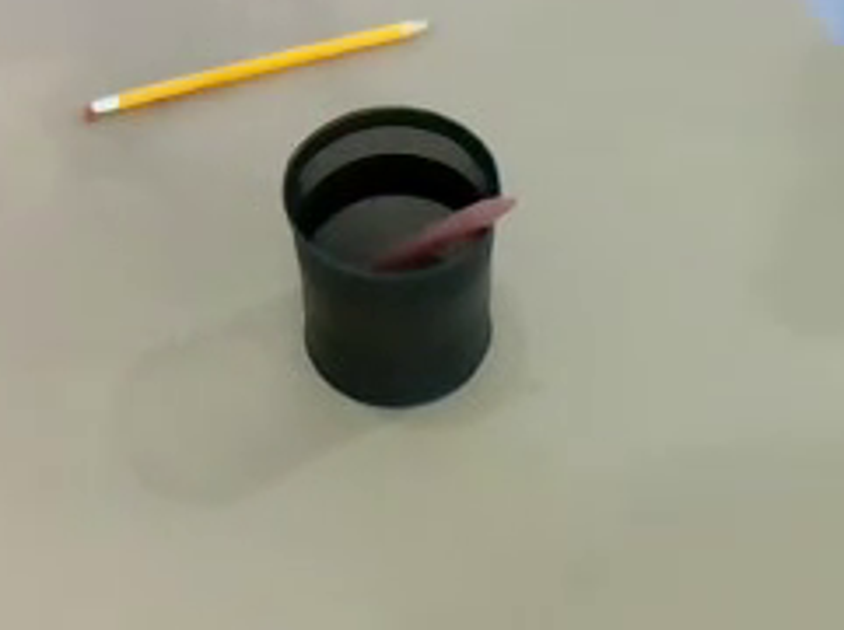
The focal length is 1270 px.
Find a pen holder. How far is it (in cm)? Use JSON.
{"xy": [400, 337], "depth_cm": 49.3}
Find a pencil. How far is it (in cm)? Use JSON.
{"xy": [407, 29], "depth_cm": 63.7}
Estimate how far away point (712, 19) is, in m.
0.669
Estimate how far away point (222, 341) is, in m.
0.545
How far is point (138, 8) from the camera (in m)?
0.638
